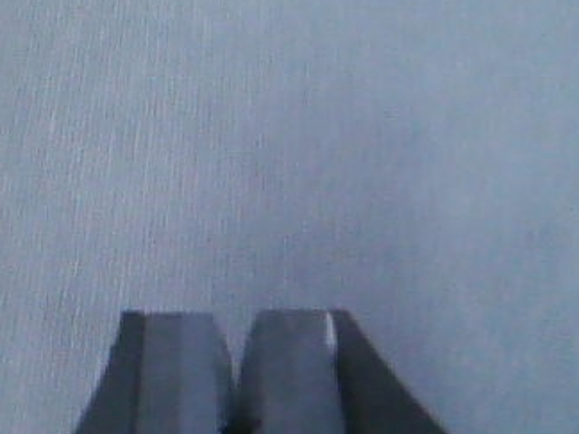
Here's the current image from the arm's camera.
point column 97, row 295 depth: 330 millimeters
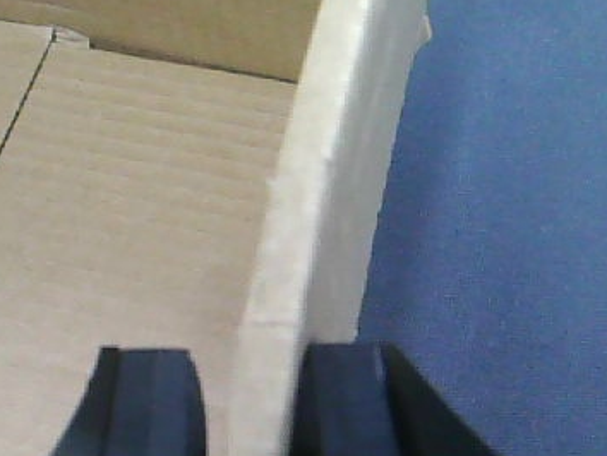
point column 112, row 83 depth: 339 millimeters
